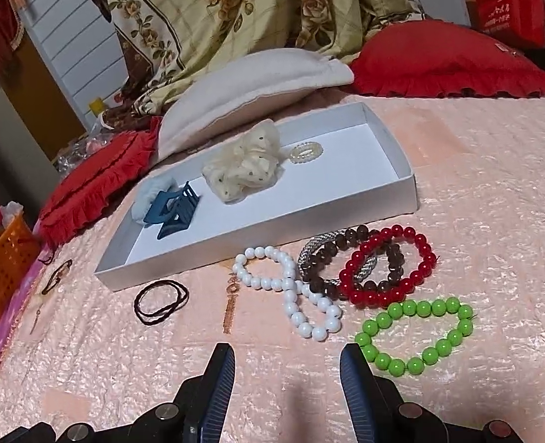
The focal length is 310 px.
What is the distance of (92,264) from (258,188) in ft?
0.884

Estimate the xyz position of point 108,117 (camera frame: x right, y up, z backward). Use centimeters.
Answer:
(-61.1, 41.6, -100.4)

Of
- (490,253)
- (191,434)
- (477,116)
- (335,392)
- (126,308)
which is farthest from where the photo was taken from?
(477,116)

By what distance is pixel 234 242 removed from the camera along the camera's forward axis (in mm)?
259

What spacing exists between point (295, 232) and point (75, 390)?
26.0cm

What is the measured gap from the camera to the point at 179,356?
20.9 cm

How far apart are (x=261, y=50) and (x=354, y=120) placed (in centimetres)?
62.1

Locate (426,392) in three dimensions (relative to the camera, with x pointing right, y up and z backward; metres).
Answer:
(0.080, -0.085, -0.126)

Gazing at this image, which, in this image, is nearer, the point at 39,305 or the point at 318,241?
the point at 318,241

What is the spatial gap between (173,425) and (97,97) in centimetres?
150.8

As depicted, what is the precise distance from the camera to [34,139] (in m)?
1.256

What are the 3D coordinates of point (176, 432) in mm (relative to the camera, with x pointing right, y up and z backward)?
(-27, -55, -65)

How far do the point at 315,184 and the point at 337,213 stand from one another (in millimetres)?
82

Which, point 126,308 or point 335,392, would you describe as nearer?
point 335,392

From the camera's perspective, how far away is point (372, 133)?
35.8cm

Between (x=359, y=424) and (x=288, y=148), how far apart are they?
369 mm

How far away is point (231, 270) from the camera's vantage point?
0.862ft

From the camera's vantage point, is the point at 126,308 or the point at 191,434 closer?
the point at 191,434

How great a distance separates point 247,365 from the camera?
18.3 cm

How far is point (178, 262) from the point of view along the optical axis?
10.94 inches

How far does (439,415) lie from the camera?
11.3 centimetres

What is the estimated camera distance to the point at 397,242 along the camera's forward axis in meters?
0.213

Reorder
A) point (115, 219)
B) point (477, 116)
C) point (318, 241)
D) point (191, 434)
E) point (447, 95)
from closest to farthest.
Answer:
point (191, 434) → point (318, 241) → point (477, 116) → point (447, 95) → point (115, 219)
